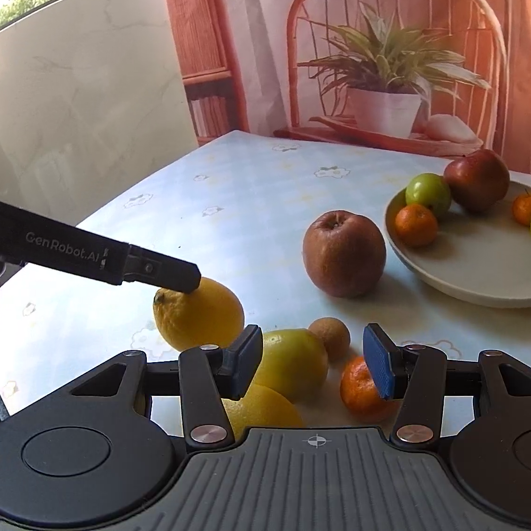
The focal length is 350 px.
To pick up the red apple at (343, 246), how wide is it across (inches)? about 2.4 inches
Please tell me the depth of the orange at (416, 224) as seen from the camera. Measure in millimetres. about 287 millimetres
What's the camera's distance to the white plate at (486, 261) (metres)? about 0.276 metres
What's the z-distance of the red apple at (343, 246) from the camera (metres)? about 0.241 metres
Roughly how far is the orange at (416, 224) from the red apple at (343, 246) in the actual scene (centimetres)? about 8.3 centimetres
